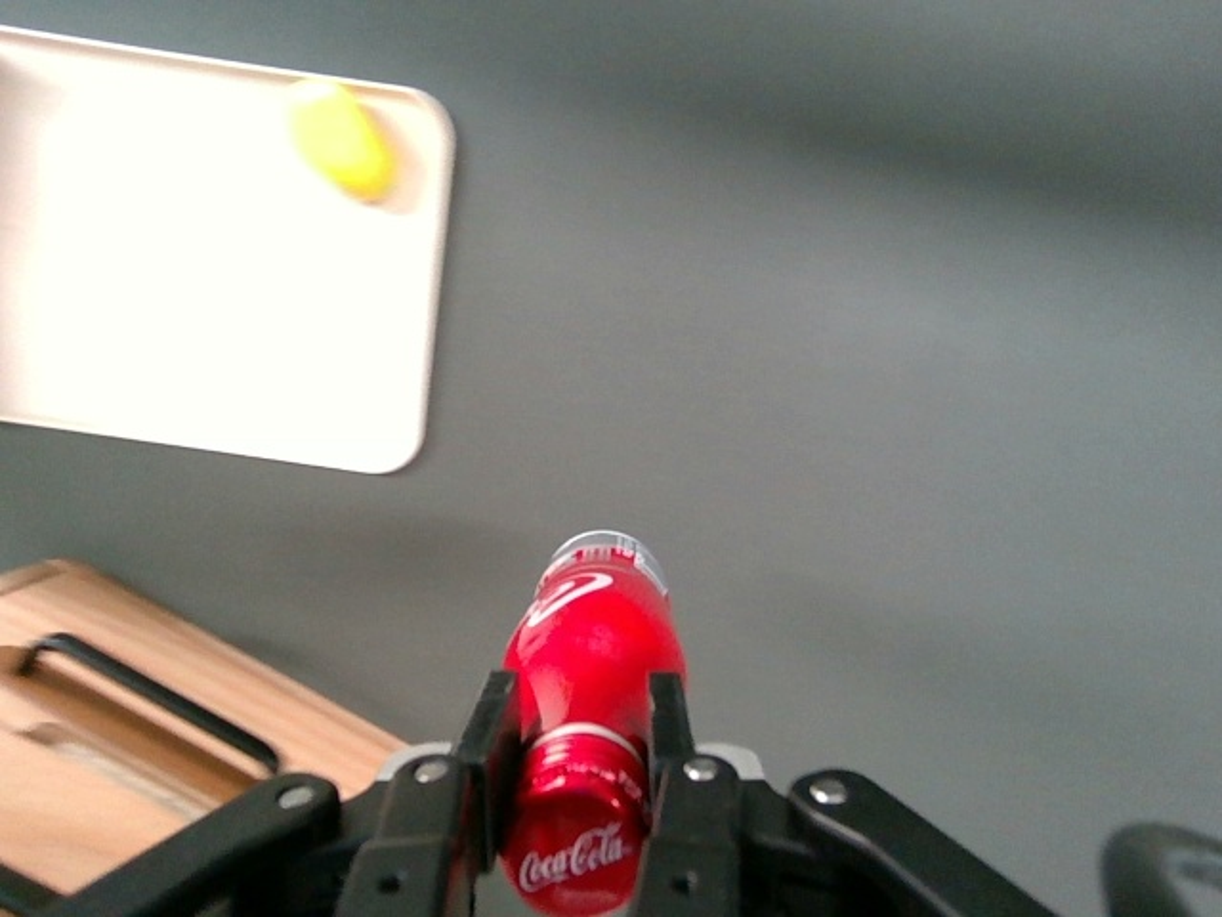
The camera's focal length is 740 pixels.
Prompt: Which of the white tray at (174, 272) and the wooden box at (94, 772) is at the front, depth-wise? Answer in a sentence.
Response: Of the white tray at (174, 272) and the wooden box at (94, 772), the lower depth value goes to the wooden box.

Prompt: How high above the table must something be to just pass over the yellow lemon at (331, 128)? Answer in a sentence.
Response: The top of the yellow lemon at (331, 128) is 5.0 cm above the table.

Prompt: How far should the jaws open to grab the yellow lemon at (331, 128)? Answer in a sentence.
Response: To fit around the yellow lemon at (331, 128), the fingers should spread 4.7 cm.

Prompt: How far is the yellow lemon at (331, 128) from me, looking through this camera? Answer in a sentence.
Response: From the viewpoint of this photo, the yellow lemon at (331, 128) is 45.8 cm away.

